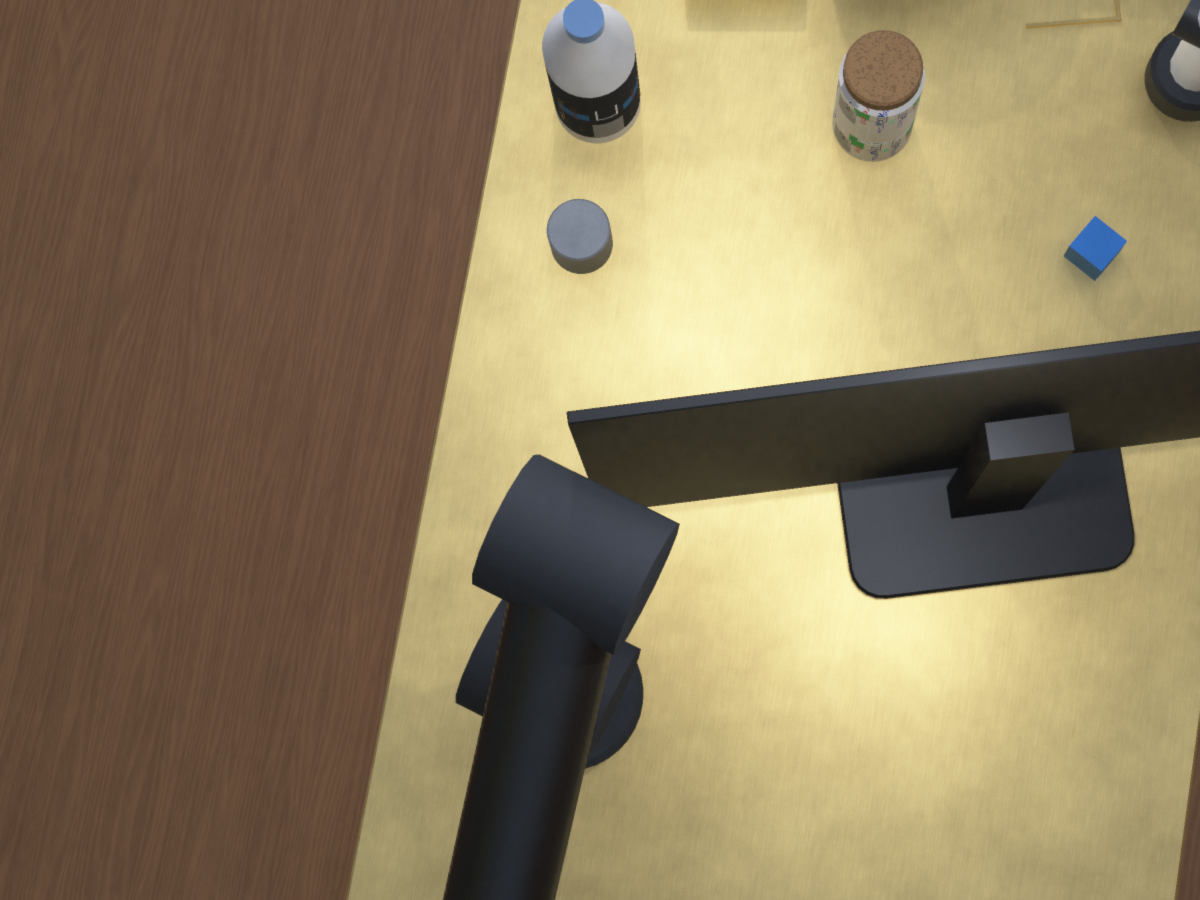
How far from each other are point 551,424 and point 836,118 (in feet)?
1.07

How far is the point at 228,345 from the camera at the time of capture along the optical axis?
108.22 inches

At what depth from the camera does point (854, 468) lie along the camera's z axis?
163.4cm

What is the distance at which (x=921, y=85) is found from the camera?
1710 mm

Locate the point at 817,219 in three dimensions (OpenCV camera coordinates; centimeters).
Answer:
(17.3, -18.4, 182.1)

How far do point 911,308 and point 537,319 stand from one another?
0.971ft

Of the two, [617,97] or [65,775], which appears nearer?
[617,97]

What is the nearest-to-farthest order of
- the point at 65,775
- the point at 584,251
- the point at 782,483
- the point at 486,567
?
the point at 486,567 < the point at 782,483 < the point at 584,251 < the point at 65,775

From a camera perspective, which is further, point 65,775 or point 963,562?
point 65,775

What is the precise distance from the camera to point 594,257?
1.78 metres

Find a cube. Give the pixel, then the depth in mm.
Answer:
(1095, 248), 1772 mm

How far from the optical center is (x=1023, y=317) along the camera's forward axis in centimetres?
179.8

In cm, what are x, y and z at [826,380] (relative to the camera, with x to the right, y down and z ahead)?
(13.3, -4.1, 134.0)

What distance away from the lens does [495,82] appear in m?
2.79

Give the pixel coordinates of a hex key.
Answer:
(1080,20)

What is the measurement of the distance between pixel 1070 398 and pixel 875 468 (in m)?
0.22

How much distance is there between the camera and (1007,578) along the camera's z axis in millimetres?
1754

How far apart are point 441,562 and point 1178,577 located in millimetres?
570

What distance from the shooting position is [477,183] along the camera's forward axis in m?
2.77
